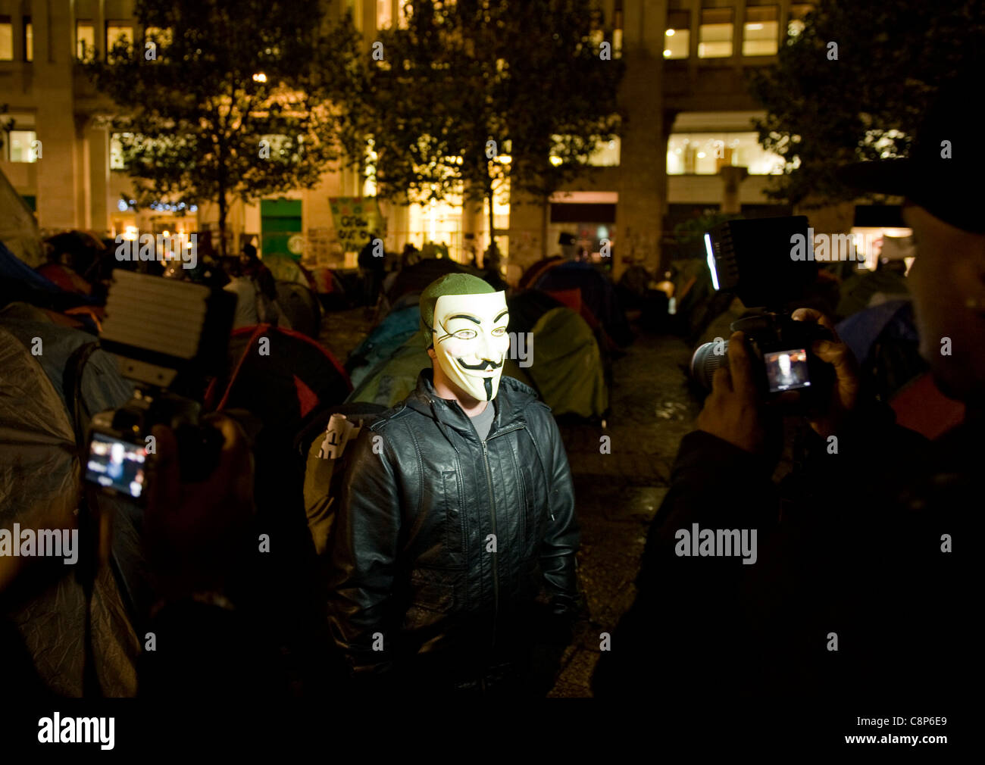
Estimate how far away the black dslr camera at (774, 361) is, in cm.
183.5
